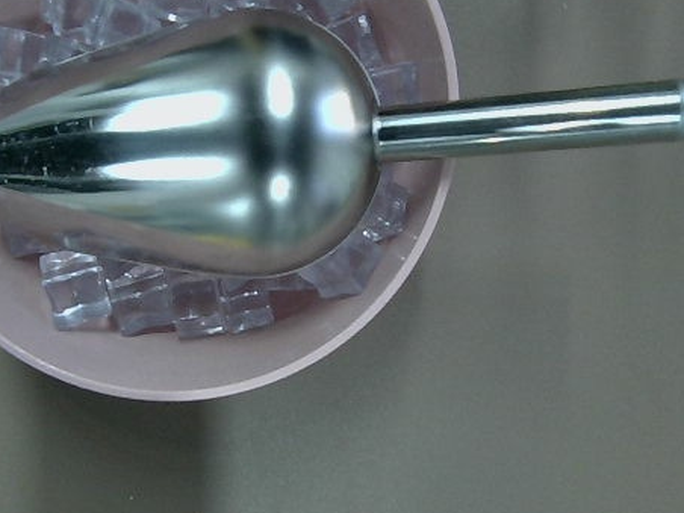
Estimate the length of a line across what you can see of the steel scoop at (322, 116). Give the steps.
Real size ~ 7.3 cm
Endpoints: (294, 17), (354, 226)
Size in pixels = sqrt((354 - 294)**2 + (226 - 17)**2) = 217 px
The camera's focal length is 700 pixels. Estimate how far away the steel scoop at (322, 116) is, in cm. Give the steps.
Depth = focal length * real size / size in pixels = 700 * 7.3 / 217 = 23.5 cm
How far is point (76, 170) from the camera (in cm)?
24.3
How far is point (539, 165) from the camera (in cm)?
33.9
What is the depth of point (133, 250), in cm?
25.8
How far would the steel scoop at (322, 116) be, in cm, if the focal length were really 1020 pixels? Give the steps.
Depth = focal length * real size / size in pixels = 1020 * 7.3 / 217 = 34.3 cm
